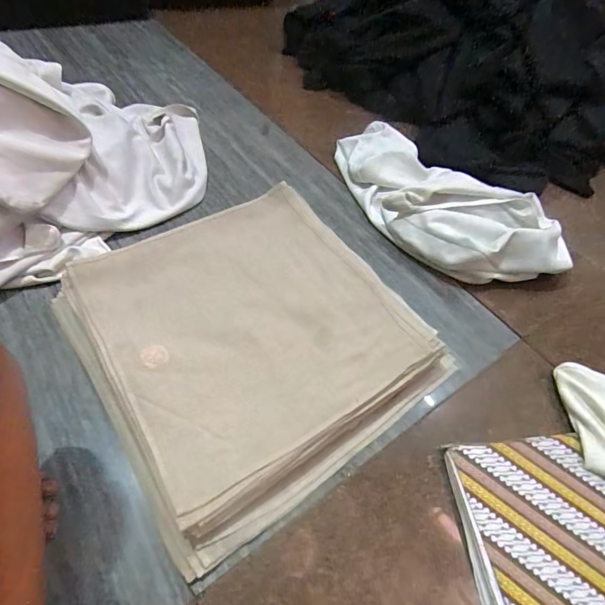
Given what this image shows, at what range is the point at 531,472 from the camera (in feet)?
1.713

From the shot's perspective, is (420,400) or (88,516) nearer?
(88,516)

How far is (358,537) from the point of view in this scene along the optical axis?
0.460 m

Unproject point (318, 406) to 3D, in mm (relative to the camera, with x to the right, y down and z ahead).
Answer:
(19, 128, 481)

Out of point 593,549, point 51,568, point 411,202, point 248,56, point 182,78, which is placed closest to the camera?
point 51,568

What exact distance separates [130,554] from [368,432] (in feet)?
1.038

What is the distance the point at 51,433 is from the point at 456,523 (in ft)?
1.685

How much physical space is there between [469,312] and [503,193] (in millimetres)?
251

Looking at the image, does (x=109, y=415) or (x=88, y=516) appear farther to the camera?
(x=109, y=415)

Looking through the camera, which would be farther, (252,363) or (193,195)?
(193,195)

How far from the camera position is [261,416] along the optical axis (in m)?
0.472

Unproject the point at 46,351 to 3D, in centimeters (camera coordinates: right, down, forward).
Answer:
(-37.9, 7.2, 54.4)

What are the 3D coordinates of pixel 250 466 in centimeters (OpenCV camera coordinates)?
(-5.9, 18.4, 43.2)

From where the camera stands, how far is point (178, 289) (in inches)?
22.52

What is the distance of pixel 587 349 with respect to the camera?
0.668m

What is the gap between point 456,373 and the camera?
0.606 m

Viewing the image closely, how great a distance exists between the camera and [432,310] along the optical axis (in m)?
0.681

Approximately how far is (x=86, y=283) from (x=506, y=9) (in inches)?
51.53

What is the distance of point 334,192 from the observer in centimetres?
83.3

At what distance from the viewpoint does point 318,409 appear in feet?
1.566

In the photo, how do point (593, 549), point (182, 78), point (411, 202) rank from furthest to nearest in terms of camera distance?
1. point (182, 78)
2. point (411, 202)
3. point (593, 549)

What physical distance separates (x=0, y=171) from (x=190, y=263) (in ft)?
0.993

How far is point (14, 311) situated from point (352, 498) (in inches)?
22.01
